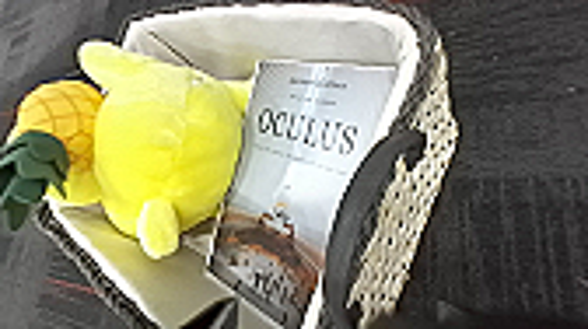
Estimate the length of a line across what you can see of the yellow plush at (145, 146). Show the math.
True span: about 18.4 cm
Edge pixels: (121, 230), (169, 65)
Apparent span = sqrt((169 - 121)^2 + (230 - 65)^2) = 172 px
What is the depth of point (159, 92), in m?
0.30
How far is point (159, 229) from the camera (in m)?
0.30
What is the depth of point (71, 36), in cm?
86.8
